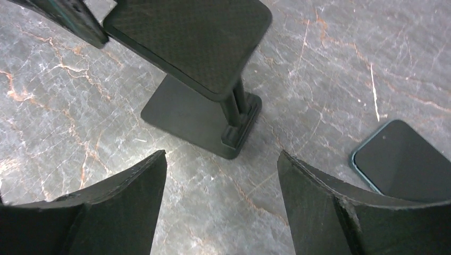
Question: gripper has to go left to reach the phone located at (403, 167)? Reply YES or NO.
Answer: NO

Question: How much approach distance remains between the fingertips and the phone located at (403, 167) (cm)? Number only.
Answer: 2.3

